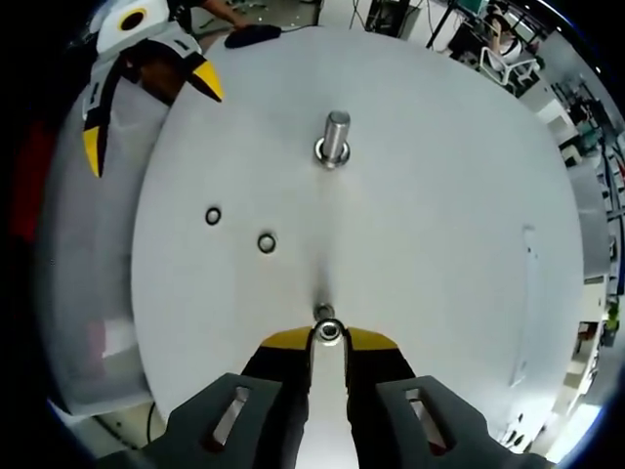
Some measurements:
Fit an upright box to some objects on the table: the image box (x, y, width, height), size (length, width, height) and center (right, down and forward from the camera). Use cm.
- silver metal cylinder: [321, 110, 30, 53]; [2.0, 1.9, 6.5]; [1.9, -8.3, 17.5] cm

